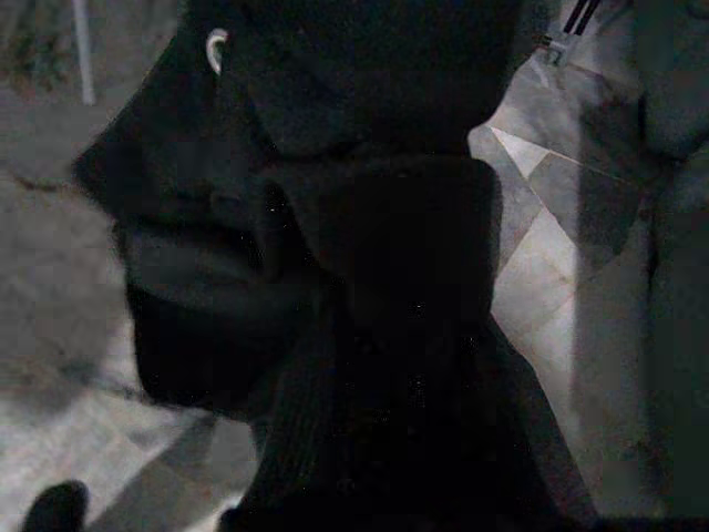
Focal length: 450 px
From the viewpoint of this photo, point (78, 435) is 64.1 cm away.
A straight line from point (563, 29) to point (538, 91) would be 14.2 cm long.
Seen from the camera, point (559, 146) lies at a depth of 95.3 cm.
In the depth comparison of point (589, 198) and point (400, 183), the closer one is point (400, 183).
The camera sees point (538, 91) at a depth of 101.2 cm.
Comparing point (563, 29) with point (401, 257), the nearer to the camera is point (401, 257).
Between point (400, 183) and point (589, 198), the distance is 97.8 cm.
